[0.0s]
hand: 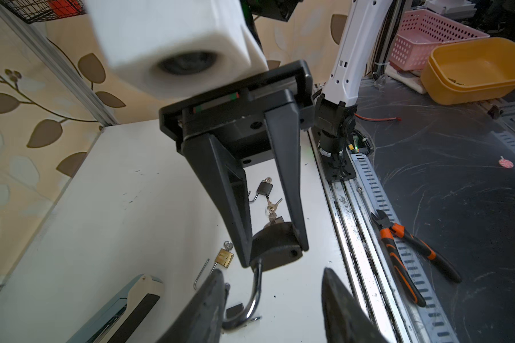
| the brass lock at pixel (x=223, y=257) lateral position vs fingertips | 9.5 cm to the left. |
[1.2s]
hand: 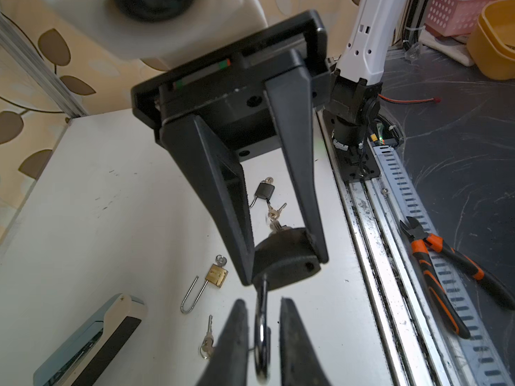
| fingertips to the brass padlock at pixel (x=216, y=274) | 31.3 cm. |
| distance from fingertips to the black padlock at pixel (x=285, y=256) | 2.4 cm. |
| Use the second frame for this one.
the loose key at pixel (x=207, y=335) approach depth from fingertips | 15.3 cm. |
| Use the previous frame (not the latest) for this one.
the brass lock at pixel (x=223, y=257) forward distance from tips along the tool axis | 20.6 cm. |
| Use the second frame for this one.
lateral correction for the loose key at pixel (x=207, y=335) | Left. |
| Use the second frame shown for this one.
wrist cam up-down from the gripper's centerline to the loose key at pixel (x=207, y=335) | 25.7 cm down. |
